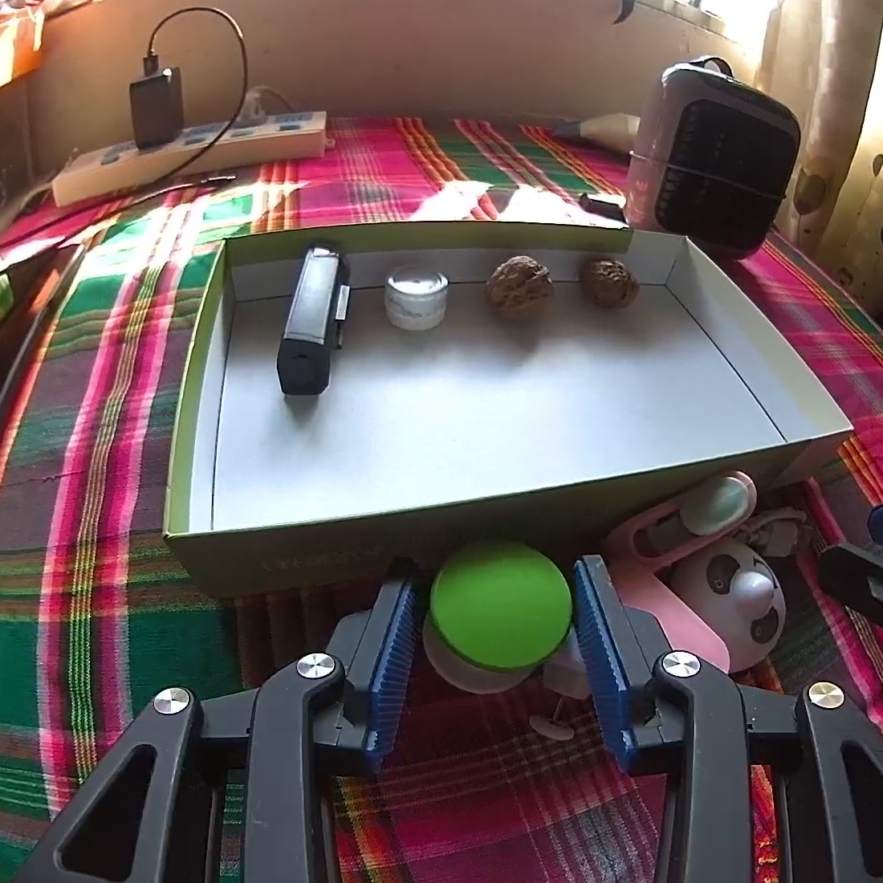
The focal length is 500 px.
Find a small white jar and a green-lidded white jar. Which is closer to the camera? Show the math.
Small white jar: at (415, 295), depth ≈ 19.3 cm
Green-lidded white jar: at (500, 606), depth ≈ 10.8 cm
Comparison: 10.8 < 19.3
Closer to the camera: green-lidded white jar
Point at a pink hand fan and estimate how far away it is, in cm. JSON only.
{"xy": [689, 526], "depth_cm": 13.4}
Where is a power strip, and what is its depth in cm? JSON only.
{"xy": [242, 145], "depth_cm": 29.8}
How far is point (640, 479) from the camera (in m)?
0.131
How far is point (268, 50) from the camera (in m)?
0.350
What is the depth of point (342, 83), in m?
0.406
